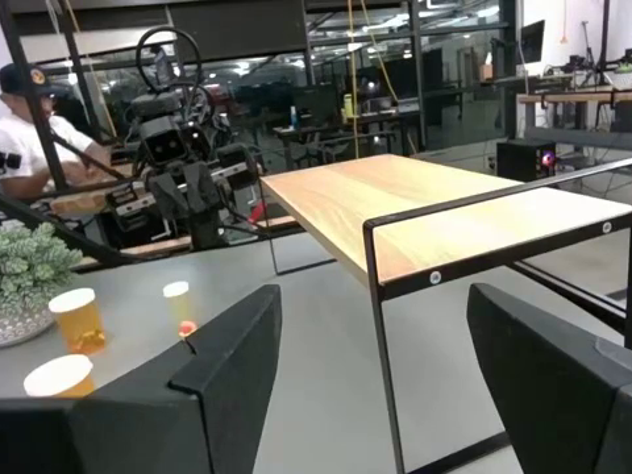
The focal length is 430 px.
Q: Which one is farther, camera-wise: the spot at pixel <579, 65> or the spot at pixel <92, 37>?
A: spot at pixel <92, 37>
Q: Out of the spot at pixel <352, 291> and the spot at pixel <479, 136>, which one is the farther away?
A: spot at pixel <479, 136>
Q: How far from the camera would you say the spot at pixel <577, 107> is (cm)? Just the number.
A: 333
